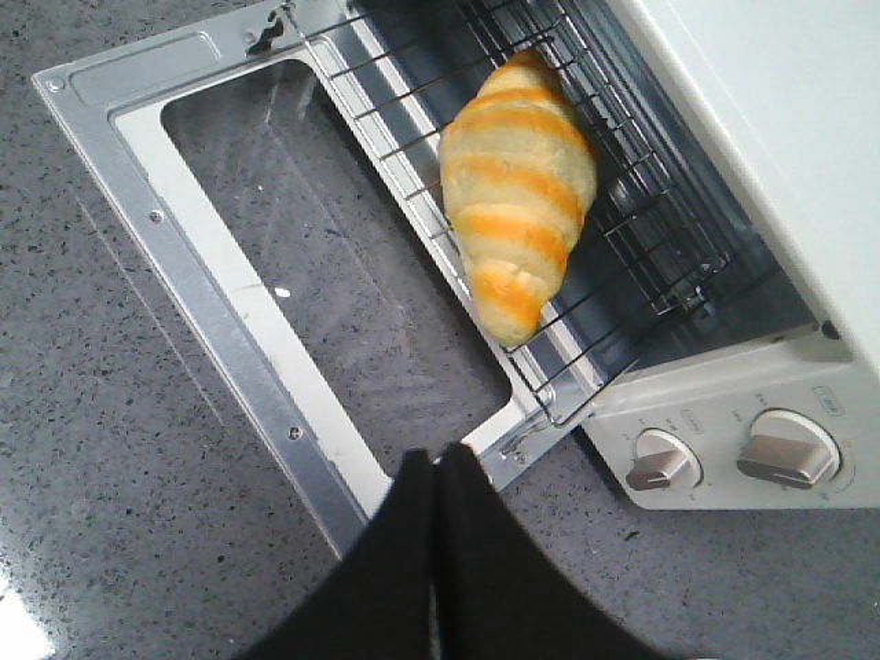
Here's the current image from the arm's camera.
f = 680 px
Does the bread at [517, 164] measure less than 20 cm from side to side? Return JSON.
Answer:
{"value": true}
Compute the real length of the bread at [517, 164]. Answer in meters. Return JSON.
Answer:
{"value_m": 0.115}
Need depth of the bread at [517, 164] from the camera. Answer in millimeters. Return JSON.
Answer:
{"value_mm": 310}
